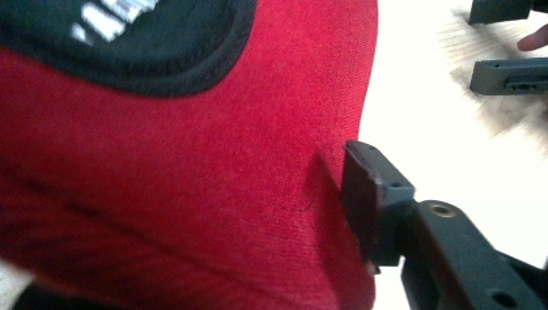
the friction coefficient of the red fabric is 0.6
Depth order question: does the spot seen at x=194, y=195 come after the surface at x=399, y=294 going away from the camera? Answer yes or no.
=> No
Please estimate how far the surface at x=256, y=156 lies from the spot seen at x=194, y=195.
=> Approximately 2.4 centimetres
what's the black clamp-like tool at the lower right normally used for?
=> gripping and holding things
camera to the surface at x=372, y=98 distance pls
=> Approximately 16.1 centimetres
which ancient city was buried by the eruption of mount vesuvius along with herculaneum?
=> pompeii
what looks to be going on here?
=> a gripper is holding or moving a red fabric item by its edge.
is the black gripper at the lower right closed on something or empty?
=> closed on something
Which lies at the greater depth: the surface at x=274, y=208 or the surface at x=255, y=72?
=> The surface at x=255, y=72
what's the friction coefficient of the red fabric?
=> 0.6
